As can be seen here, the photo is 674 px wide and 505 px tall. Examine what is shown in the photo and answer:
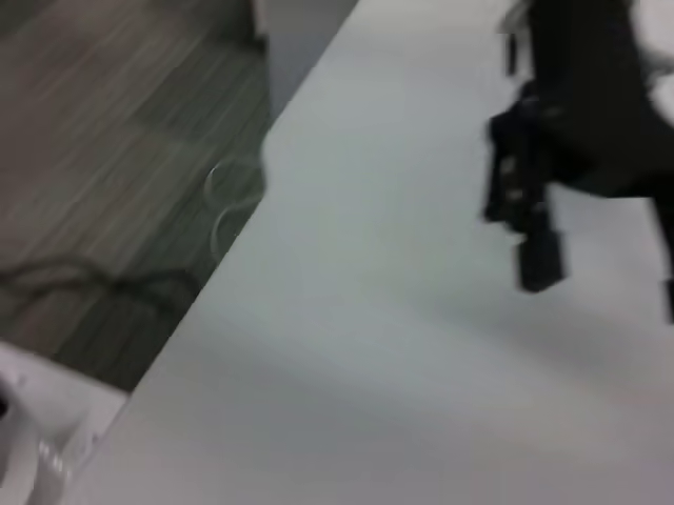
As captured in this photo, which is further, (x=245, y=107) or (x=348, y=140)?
(x=245, y=107)

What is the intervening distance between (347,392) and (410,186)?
166 mm

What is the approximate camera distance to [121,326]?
3.994 feet

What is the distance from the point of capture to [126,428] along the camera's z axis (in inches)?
12.43

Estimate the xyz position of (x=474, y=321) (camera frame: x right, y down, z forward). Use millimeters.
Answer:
(76, 39, 373)

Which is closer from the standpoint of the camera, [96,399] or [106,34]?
[96,399]

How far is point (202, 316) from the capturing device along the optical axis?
0.36 meters

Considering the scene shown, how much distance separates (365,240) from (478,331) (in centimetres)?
9.2

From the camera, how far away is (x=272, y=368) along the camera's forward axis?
342 mm

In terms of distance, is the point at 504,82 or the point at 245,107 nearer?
the point at 504,82

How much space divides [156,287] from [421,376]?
3.358 ft

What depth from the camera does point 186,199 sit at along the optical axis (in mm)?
1442

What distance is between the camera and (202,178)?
1488mm

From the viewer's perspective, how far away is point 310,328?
0.36 metres

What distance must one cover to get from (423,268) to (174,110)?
4.529 ft

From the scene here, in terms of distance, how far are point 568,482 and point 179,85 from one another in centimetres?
158.8

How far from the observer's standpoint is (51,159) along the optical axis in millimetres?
1494

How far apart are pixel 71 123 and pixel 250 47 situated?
1.803 ft

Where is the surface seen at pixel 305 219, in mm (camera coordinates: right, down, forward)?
(-25, -23, 415)

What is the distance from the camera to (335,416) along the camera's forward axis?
1.074 feet

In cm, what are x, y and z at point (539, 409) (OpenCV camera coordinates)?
(10.3, 8.2, 33.9)

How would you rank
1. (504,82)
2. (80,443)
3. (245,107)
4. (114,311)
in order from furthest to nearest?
(245,107) > (114,311) > (80,443) > (504,82)

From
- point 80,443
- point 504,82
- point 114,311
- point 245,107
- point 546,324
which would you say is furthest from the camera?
point 245,107
